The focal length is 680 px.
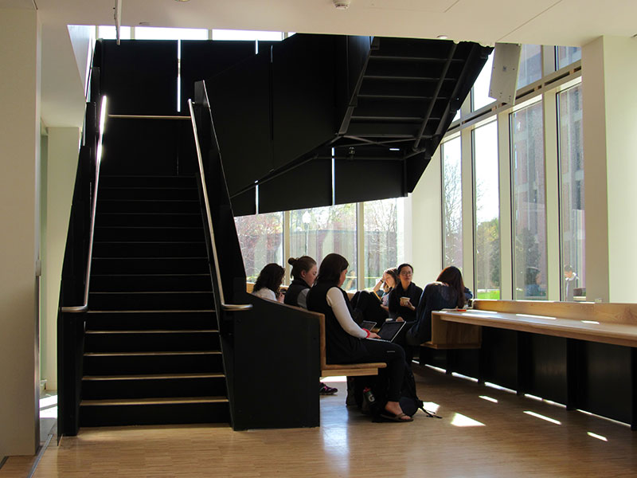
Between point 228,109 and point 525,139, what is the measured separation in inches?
175

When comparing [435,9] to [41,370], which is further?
[41,370]

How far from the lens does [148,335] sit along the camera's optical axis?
5895mm

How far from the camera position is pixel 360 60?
25.5 ft

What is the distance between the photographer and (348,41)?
27.1ft

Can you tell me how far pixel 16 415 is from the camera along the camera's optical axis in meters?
4.65

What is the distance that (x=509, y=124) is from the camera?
10633 mm

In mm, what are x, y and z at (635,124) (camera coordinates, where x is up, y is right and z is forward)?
(1001, 2774, 5957)

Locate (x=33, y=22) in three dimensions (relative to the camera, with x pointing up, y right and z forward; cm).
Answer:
(156, -206, 490)

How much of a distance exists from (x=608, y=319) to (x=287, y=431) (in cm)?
271

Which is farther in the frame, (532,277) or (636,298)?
(532,277)

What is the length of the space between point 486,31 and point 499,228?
5.37m

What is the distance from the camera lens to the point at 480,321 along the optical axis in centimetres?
620

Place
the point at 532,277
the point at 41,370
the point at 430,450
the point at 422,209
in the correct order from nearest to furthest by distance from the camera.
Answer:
the point at 430,450 < the point at 41,370 < the point at 532,277 < the point at 422,209

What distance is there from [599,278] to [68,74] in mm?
5436

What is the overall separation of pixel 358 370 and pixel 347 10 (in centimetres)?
277

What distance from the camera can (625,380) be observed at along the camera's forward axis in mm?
5246

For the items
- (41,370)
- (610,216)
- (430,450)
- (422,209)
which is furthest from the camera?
(422,209)

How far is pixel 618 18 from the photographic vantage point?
555 cm

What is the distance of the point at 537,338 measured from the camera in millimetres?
6469

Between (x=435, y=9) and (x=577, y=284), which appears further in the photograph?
(x=577, y=284)

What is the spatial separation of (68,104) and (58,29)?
2265 mm

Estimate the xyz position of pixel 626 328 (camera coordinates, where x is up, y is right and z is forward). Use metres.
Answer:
(-0.62, 2.13, 4.70)
